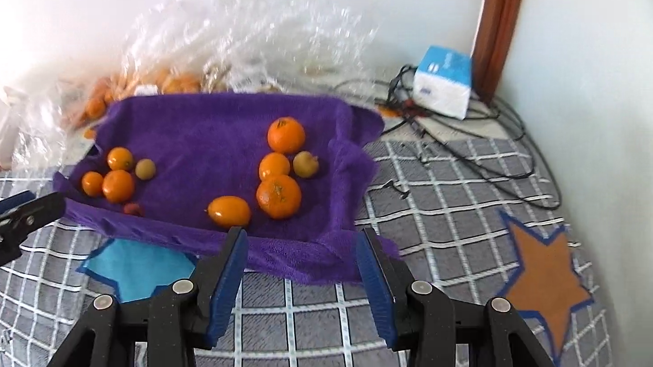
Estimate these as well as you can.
The purple cloth tray @ 207,146 to the blue-and-white tissue pack @ 443,77, how far (millimetres)?
336 mm
How do the large orange @ 277,195 and the blue-and-white tissue pack compare, which is closer to the camera?
The large orange
Jaw opening for the large orange @ 277,195 (millimetres)?
40 mm
